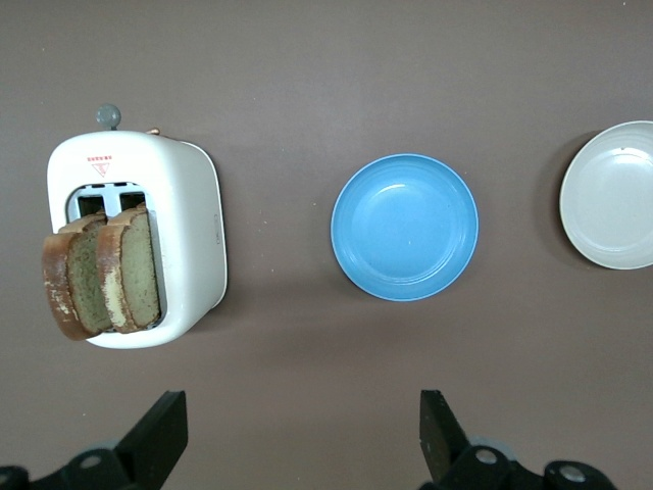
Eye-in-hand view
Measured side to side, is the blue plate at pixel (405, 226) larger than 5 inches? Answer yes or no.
yes
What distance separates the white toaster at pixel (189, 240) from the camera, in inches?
~16.2 inches
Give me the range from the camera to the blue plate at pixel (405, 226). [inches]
~21.5 inches
